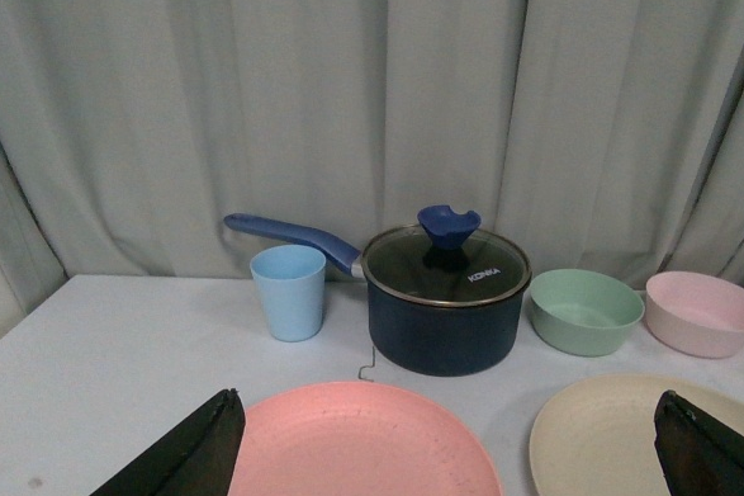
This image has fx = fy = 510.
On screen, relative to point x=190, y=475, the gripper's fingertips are higher.
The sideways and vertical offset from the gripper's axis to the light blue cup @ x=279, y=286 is 11.9 cm left and 17.7 cm down.
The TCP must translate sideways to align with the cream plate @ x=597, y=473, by 15.4 cm right.
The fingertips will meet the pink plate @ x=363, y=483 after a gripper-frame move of 3.1 cm left, 25.5 cm down and 18.3 cm forward.
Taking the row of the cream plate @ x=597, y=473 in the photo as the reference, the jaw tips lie above it.
